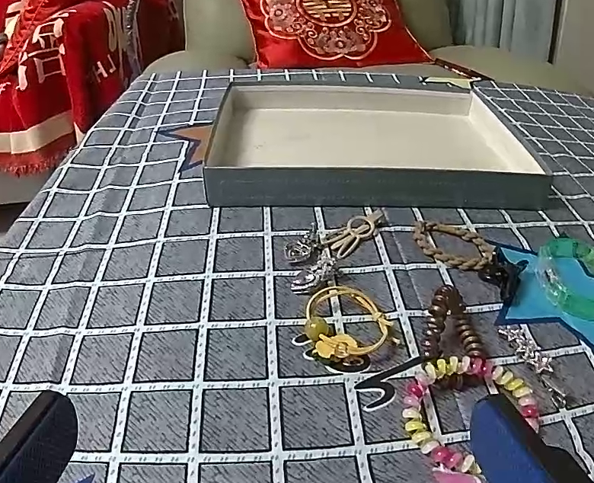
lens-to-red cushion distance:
1024 mm
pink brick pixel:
no pink brick visible
